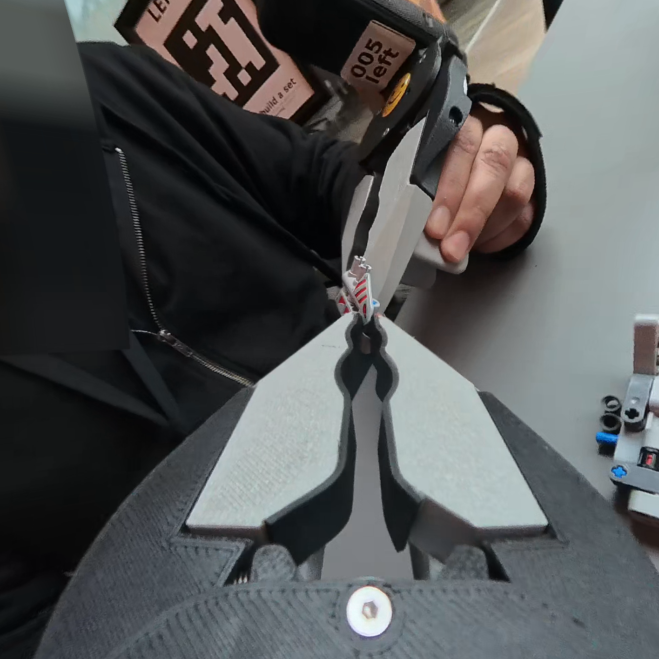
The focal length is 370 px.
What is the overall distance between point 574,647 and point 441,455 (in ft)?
0.119

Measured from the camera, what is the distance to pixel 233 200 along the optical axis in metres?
0.392

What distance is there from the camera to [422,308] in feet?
0.962

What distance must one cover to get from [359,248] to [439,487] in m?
0.150

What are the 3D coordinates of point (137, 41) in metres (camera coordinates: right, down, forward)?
(-0.329, -0.501, 0.736)

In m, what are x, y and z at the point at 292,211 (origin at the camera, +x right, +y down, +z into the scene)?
(-0.038, -0.132, 0.446)

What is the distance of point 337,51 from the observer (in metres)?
0.217

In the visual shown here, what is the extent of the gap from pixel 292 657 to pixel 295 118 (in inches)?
32.44

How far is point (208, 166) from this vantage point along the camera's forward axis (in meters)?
0.391

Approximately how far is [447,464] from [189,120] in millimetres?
419

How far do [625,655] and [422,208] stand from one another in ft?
0.528

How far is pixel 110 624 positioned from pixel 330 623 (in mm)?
31

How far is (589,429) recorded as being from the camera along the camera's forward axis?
15.5 cm

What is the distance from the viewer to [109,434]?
305mm

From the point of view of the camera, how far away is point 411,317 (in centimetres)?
29.7

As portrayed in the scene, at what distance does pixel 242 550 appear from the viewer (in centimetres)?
6.0

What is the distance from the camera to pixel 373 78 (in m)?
0.234

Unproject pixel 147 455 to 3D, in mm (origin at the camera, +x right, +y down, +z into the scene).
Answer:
(-142, 102, 310)
